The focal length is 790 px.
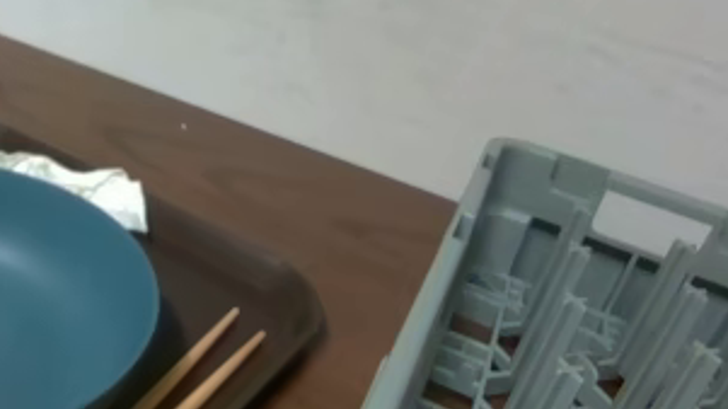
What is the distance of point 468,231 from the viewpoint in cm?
36.5

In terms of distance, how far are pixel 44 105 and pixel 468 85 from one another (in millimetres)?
327

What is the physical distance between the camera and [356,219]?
0.57 meters

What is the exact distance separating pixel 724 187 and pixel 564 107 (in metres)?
0.12

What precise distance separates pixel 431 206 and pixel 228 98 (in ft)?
0.64

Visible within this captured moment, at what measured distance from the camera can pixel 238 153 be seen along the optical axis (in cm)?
61.2

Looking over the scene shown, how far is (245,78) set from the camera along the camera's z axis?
25.75 inches

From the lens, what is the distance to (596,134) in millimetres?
598

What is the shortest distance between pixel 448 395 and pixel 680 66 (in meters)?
0.30

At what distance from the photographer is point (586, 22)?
1.884 ft

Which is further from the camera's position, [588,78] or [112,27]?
[112,27]

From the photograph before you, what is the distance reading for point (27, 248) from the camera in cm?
38.0

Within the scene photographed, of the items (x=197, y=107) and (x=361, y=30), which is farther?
(x=197, y=107)

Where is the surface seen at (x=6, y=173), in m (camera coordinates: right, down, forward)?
(-0.185, -0.017, 0.383)

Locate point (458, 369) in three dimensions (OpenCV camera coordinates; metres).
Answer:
(0.046, 0.085, 0.415)

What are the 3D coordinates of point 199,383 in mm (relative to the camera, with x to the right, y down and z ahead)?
(-78, 85, 364)

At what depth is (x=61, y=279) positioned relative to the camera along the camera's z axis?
0.37m

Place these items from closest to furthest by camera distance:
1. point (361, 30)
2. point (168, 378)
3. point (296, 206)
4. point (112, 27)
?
point (168, 378) → point (296, 206) → point (361, 30) → point (112, 27)

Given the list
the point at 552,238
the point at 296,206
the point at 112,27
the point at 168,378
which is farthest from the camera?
the point at 112,27

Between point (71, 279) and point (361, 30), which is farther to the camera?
point (361, 30)

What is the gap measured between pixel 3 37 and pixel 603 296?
0.56 metres

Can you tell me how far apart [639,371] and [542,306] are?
0.07 meters

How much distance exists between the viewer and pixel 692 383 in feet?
1.12
